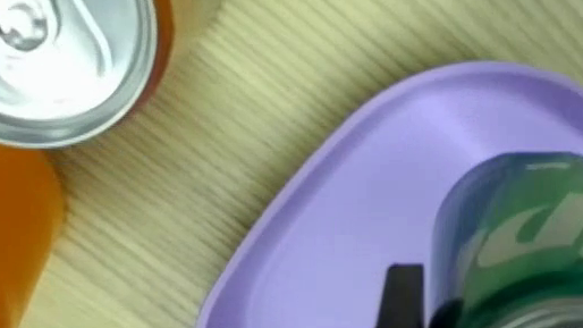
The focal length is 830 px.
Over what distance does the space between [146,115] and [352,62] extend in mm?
73

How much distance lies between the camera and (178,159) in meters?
0.301

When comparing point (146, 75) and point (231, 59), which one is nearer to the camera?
point (146, 75)

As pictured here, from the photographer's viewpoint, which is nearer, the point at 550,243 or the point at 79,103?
the point at 550,243

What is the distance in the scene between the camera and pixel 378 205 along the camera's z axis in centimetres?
29.6

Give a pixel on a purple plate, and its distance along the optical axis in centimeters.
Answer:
(317, 227), 30.0 centimeters

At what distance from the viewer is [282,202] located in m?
0.291

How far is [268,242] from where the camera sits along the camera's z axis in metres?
0.303

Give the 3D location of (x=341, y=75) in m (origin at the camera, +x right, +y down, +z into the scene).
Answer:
(0.018, -0.030, 0.288)

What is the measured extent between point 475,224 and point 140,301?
0.588 ft

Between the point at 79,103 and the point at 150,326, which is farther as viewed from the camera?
the point at 150,326

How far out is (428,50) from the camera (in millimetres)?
283

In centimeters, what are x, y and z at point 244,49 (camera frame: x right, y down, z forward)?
(-1.5, -3.8, 28.8)

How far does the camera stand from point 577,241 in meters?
0.146

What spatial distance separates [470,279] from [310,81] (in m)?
0.150

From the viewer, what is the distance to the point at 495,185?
0.615 feet

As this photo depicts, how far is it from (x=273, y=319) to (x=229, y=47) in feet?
0.331

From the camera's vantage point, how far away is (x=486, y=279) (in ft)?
0.474
